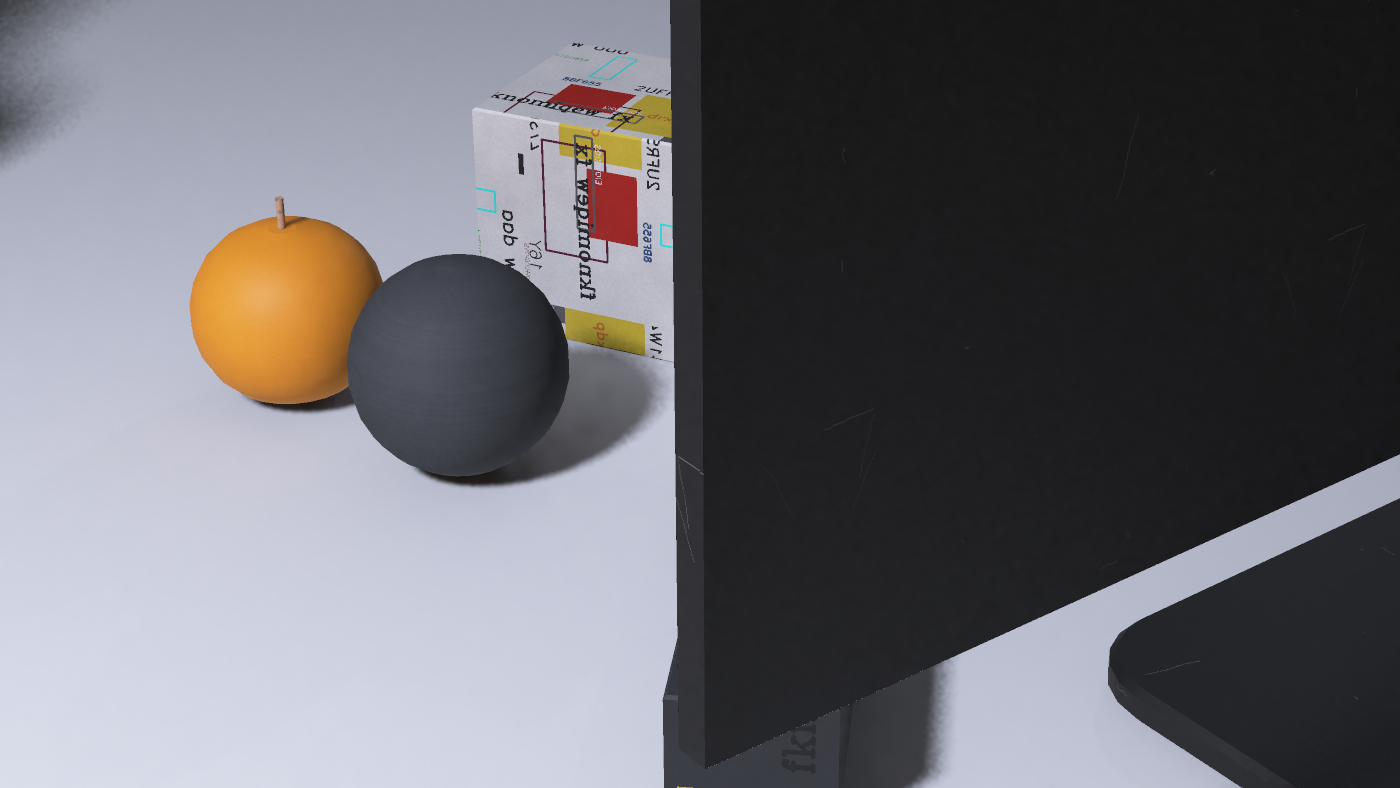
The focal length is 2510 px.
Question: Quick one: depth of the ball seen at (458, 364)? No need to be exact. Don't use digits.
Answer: seventy-one centimetres

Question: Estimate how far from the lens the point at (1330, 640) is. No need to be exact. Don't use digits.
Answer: sixty-six centimetres

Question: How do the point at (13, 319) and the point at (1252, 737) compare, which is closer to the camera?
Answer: the point at (1252, 737)

